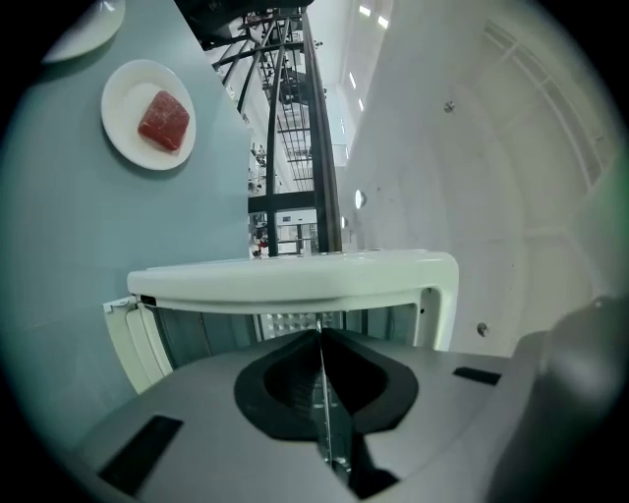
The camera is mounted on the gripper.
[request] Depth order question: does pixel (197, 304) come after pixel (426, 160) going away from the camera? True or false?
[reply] False.
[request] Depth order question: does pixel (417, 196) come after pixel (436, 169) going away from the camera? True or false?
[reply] True.
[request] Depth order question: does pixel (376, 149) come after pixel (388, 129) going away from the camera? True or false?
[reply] True.
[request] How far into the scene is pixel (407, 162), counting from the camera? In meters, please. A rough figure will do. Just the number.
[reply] 2.9
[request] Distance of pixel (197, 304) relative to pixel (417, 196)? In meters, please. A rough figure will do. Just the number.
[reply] 3.9
